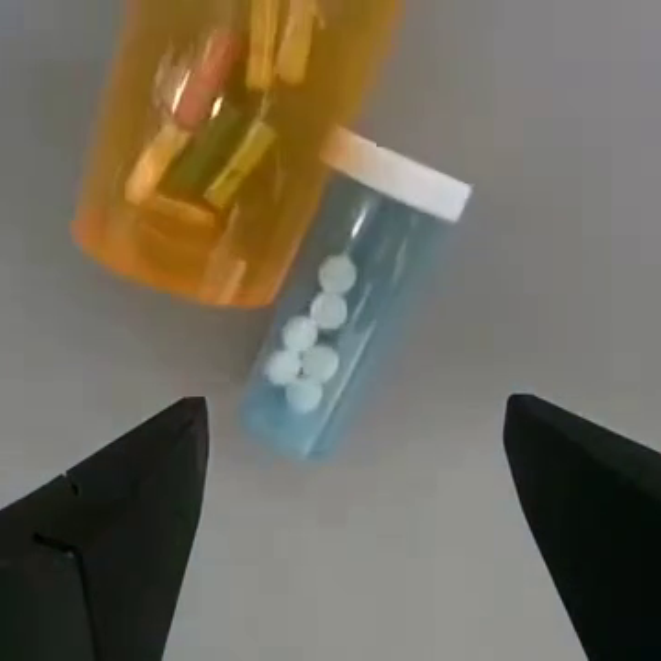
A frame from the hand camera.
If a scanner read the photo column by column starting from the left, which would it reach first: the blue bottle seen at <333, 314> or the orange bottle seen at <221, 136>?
the orange bottle
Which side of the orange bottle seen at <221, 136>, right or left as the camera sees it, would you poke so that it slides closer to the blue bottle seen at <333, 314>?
left
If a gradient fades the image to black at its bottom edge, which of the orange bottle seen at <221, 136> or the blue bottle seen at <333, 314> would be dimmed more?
the blue bottle
